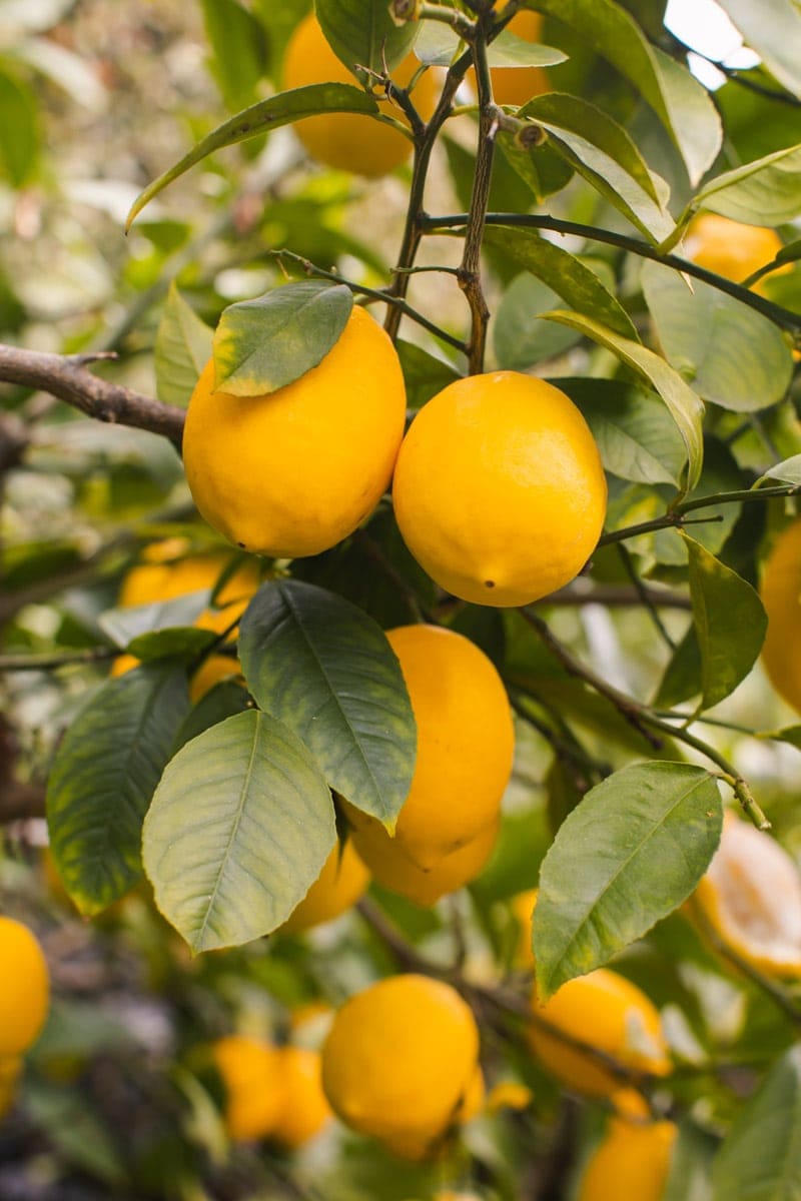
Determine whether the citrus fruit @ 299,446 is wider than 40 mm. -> Yes
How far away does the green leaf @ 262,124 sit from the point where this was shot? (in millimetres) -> 450 mm
